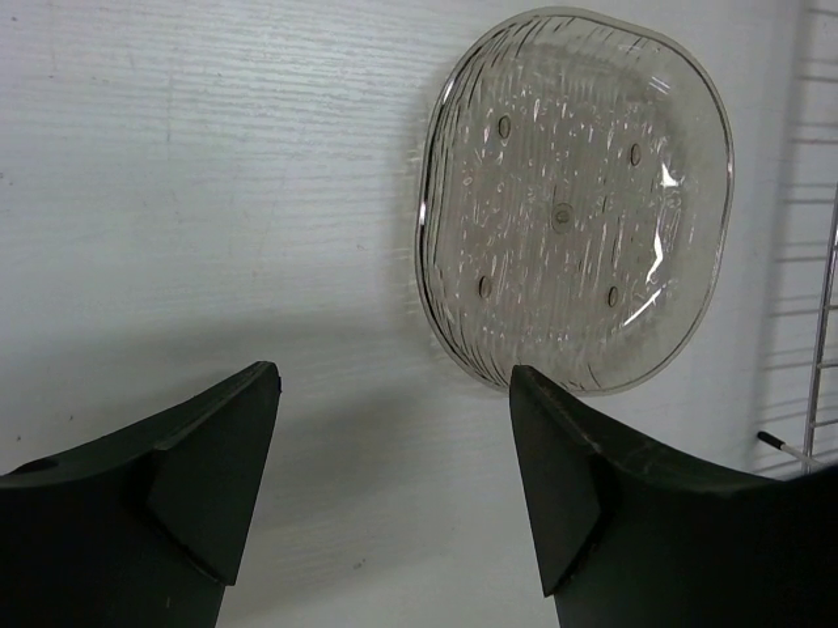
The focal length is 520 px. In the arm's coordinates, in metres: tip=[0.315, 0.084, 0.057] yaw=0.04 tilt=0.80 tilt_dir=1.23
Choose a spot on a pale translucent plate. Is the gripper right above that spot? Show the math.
Pale translucent plate: pixel (578, 173)
Spot straight below the gripper: (348, 343)
Gap right in the image: about 0.100 m
Gap up in the image: about 0.067 m
Image right, in the arm's axes = (cos(yaw), sin(yaw)) = (cos(0.04), sin(0.04)) = (0.999, 0.040)
Image up, in the arm's axes = (-sin(yaw), cos(yaw)) = (-0.040, 0.999)
Move = gap right * image right + gap up * image up = 0.100 * (0.999, 0.040) + 0.067 * (-0.040, 0.999) = (0.097, 0.071) m
New position = tip + move = (0.315, 0.084) + (0.097, 0.071) = (0.412, 0.155) m
Length of the move = sqrt(0.097^2 + 0.071^2) = 0.120 m
Lined up (within 0.02 m)? 0.120 >= 0.02, so no
